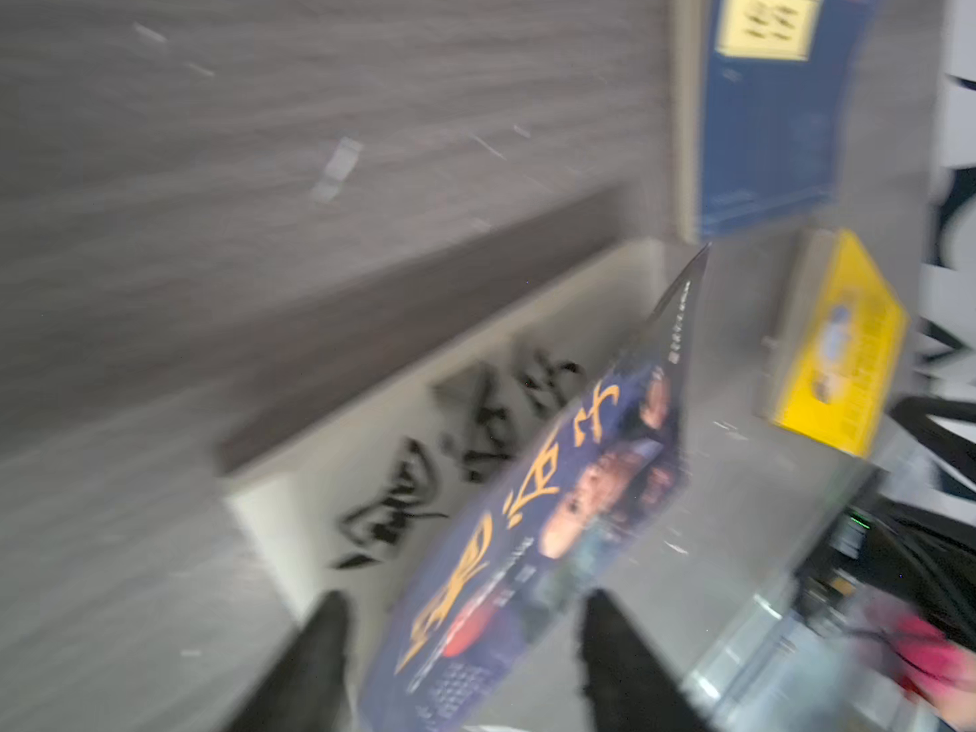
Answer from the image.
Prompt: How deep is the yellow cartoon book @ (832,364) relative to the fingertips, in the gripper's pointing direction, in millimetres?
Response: roughly 267 millimetres

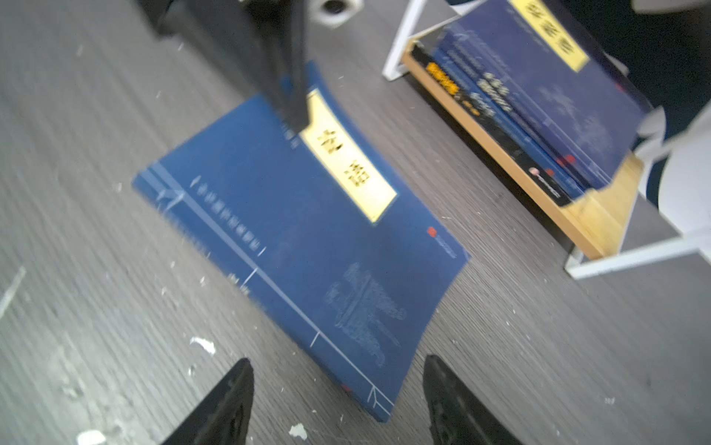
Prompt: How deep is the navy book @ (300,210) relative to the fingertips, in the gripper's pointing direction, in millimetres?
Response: roughly 78 millimetres

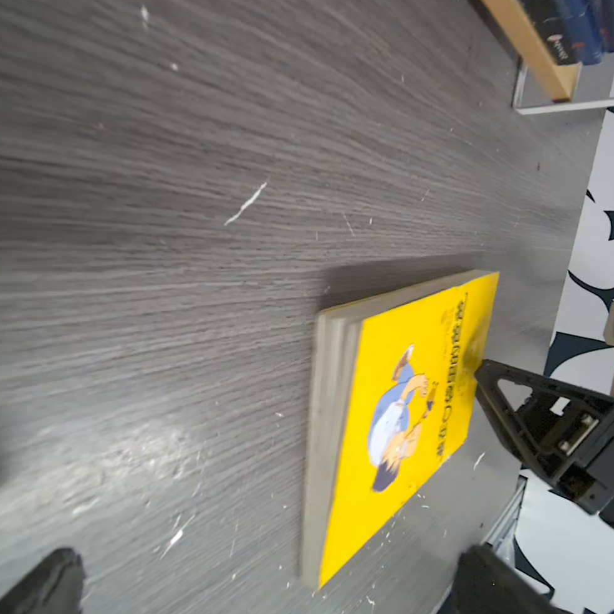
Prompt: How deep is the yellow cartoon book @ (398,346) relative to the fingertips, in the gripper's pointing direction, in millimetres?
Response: roughly 127 millimetres

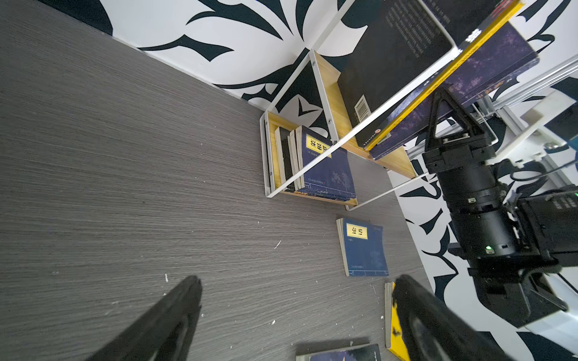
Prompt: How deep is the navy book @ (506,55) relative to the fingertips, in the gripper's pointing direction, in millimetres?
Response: roughly 202 millimetres

